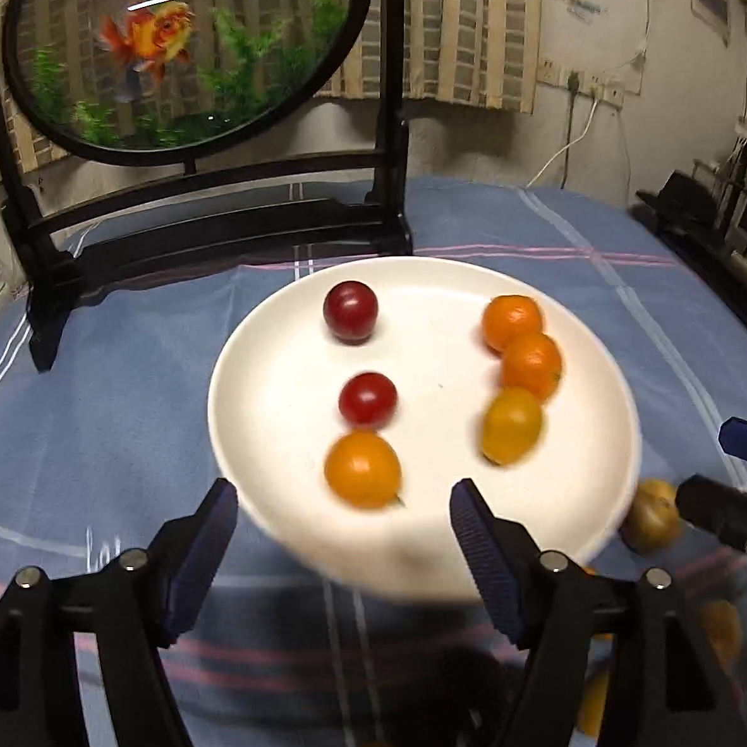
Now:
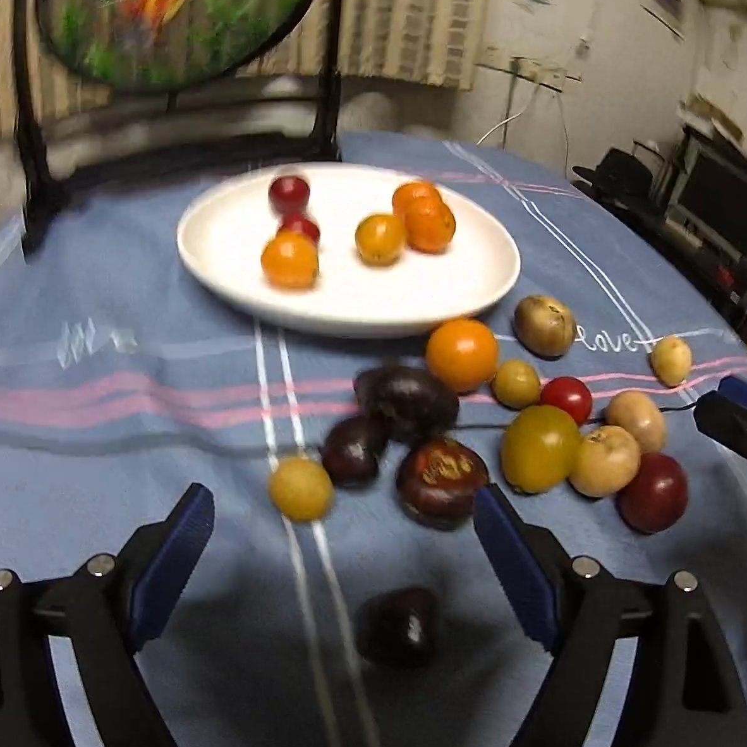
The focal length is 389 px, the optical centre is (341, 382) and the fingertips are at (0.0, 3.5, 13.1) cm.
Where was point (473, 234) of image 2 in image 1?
[586, 389]
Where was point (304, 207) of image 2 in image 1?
[371, 334]
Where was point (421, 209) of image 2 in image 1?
[527, 357]
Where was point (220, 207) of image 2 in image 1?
[262, 335]
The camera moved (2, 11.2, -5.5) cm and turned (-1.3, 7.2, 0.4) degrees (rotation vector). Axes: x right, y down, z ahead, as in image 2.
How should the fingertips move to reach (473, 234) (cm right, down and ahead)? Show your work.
In image 1: (586, 389)
Lens distortion: too large to triangulate
Depth ≈ 30.5 cm
Right of the camera ≈ 11.3 cm
Down from the camera ≈ -12.7 cm
Offset = (right, down, depth) - fingertips = (11.3, -12.7, 30.5) - (0.0, 3.5, 13.1) = (11.3, -16.2, 17.4) cm
Between the fingers? no
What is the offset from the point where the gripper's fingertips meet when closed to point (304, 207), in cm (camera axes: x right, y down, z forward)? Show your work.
In image 1: (371, 334)
Lens distortion: too large to triangulate
Depth ≈ 31.7 cm
Right of the camera ≈ -3.2 cm
Down from the camera ≈ -15.4 cm
Offset = (right, down, depth) - fingertips = (-3.2, -15.4, 31.7) - (0.0, 3.5, 13.1) = (-3.2, -18.9, 18.6) cm
Between the fingers? no
